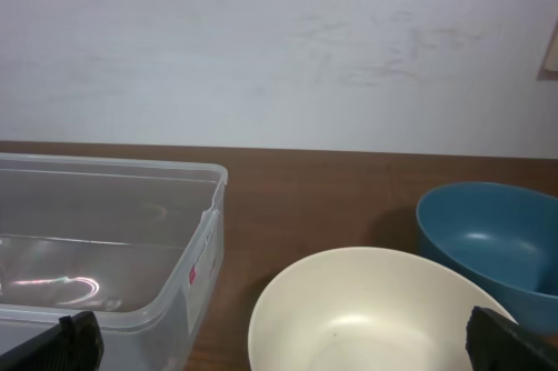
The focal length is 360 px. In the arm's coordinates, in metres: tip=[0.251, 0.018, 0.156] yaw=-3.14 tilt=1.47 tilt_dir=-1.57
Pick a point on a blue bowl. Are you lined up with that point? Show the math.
Blue bowl: at (538, 251)
Where the gripper would land if lowered straight down: below the picture
Offset right in the picture ≈ 0.269 m
Offset up in the picture ≈ 0.227 m
Picture right, in the arm's axes = (cos(yaw), sin(yaw)) = (cos(-3.14), sin(-3.14)) = (-1.000, -0.002)
Picture up, in the arm's axes = (-sin(yaw), cos(yaw)) = (0.002, -1.000)
Move = offset right · picture right + offset up · picture up = 0.269 · (-1.000, -0.002) + 0.227 · (0.002, -1.000) = (-0.269, -0.228) m
Goal = tip + move = (0.251, 0.018) + (-0.269, -0.228) = (-0.018, -0.210) m
Length of the move = √((-0.269)² + (-0.228)²) = 0.353 m
Lined up (within 0.02 m)? 0.353 ≥ 0.02, so no
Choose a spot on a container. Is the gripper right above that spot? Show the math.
Container: at (61, 234)
Where the gripper would land if lowered straight down: below the picture
Offset right in the picture ≈ -0.240 m
Offset up in the picture ≈ 0.257 m
Picture right, in the arm's axes = (cos(yaw), sin(yaw)) = (cos(-3.14), sin(-3.14)) = (-1.000, -0.002)
Picture up, in the arm's axes = (-sin(yaw), cos(yaw)) = (0.002, -1.000)
Move = offset right · picture right + offset up · picture up = -0.240 · (-1.000, -0.002) + 0.257 · (0.002, -1.000) = (0.241, -0.257) m
Goal = tip + move = (0.251, 0.018) + (0.241, -0.257) = (0.492, -0.239) m
Length of the move = √(0.241² + (-0.257)²) = 0.352 m
Lined up (within 0.02 m)? 0.352 ≥ 0.02, so no
